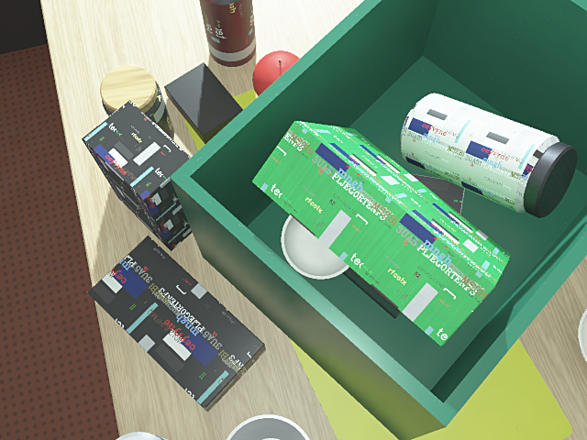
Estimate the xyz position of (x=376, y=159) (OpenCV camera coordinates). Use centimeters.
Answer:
(7.6, -5.6, 61.4)

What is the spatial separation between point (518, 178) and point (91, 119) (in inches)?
20.79

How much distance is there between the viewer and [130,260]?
0.739 metres

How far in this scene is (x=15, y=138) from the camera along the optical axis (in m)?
1.884

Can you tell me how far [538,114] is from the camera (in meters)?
0.792

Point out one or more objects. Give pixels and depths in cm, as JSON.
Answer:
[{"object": "jar", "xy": [488, 154], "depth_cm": 60.6}]

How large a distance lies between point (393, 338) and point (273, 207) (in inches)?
8.09

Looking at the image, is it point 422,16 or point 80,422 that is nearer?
point 422,16

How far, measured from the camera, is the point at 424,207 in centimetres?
56.3

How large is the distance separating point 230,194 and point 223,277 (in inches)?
5.18

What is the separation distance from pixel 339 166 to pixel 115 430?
129.2cm

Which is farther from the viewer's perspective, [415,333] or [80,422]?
[80,422]

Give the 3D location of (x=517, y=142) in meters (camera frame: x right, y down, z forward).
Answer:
(0.199, -0.069, 0.597)

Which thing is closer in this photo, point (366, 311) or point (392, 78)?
point (366, 311)

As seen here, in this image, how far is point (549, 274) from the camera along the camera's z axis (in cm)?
54.3

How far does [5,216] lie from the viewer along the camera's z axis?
179.8 centimetres

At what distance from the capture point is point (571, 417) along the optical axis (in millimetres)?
714

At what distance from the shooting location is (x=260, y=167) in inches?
27.15
